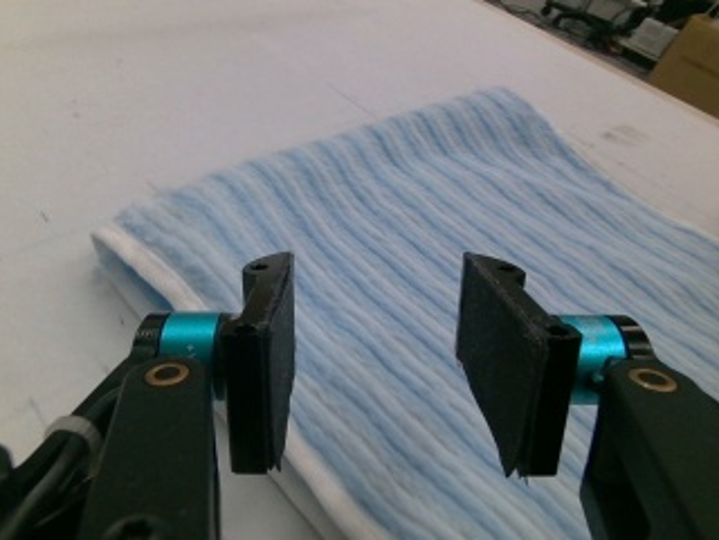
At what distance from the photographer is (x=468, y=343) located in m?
0.106

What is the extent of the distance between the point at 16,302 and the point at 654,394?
0.545ft

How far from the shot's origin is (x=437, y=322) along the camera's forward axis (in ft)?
0.613

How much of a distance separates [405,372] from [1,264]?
13.9cm

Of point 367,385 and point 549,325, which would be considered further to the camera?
point 367,385

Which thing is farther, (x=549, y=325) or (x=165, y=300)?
(x=165, y=300)

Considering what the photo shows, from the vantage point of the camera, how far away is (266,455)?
7.8cm

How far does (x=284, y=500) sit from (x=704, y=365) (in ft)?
0.587

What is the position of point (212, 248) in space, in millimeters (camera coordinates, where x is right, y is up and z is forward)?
(-54, 8, 176)

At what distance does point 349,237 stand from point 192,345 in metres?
0.135

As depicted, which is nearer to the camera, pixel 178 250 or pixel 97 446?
pixel 97 446

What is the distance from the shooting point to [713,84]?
251.2 cm

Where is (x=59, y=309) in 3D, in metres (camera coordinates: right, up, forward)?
(-0.095, -0.012, 0.148)

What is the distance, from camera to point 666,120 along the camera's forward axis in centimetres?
43.5

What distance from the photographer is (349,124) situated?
0.279 metres

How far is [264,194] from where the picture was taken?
0.200 m

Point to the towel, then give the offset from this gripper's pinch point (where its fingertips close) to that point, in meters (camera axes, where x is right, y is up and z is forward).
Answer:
(439,280), offset (0.030, 0.003, 0.089)

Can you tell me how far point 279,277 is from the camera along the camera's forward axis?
0.306 ft
